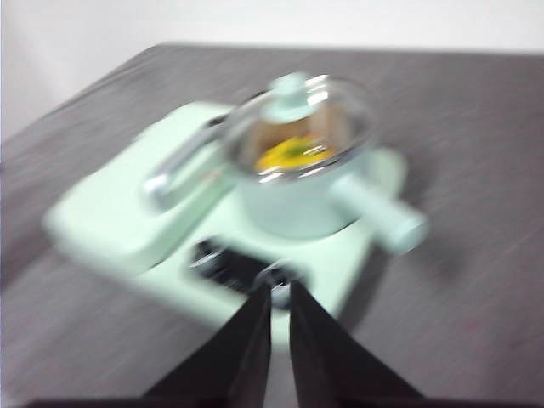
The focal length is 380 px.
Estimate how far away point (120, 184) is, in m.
0.456
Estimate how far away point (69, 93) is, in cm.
144.4
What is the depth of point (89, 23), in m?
1.130
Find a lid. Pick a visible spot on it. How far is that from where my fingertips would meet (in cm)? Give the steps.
Where the fingertips would meet: pixel (281, 294), depth ≈ 12.3 cm
Lid: pixel (307, 125), depth ≈ 36.9 cm
Forward = object depth − fingertip depth = 36.9 − 12.3 = 24.6 cm
Right of the fingertips ≈ 2.7 cm
Down from the fingertips ≈ -10.5 cm
Distance = √(forward² + right² + down²) = √(24.6² + 2.7² + (-10.5)²) = 26.9 cm
